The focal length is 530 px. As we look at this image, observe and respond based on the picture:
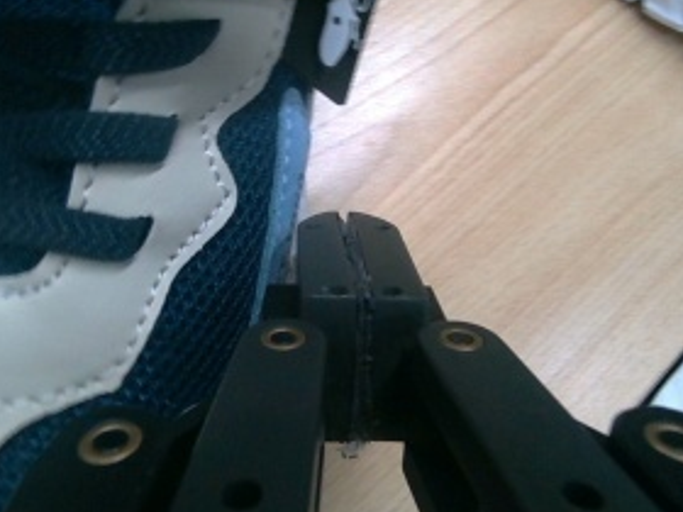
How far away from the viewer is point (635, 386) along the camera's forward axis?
0.148 metres

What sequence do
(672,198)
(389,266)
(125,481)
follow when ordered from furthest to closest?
(672,198)
(389,266)
(125,481)

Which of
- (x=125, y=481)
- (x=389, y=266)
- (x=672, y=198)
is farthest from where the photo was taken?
(x=672, y=198)

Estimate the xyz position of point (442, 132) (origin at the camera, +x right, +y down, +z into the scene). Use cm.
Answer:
(2.9, -3.5, 15.4)

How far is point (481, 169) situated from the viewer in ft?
0.506

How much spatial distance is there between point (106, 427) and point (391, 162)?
108 mm

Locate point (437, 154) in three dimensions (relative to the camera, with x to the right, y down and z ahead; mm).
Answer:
(27, -29, 152)

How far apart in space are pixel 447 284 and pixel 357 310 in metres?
0.066

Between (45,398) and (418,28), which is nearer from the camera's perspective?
(45,398)

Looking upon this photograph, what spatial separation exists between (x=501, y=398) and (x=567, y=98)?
5.20 inches

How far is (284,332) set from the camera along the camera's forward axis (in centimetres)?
7.8

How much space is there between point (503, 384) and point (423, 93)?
0.358ft

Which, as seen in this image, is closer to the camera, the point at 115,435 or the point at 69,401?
the point at 115,435

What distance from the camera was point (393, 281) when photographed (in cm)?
8.7

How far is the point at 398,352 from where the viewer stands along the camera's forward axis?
3.23 inches

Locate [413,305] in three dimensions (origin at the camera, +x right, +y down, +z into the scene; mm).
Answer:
(11, 8, 82)

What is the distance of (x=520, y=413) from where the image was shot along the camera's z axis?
6.2cm

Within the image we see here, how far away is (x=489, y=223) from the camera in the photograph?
0.150 meters

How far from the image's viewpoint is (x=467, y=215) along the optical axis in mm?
149

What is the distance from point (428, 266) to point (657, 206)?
78mm

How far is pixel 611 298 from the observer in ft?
0.503

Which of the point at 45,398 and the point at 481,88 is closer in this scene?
the point at 45,398
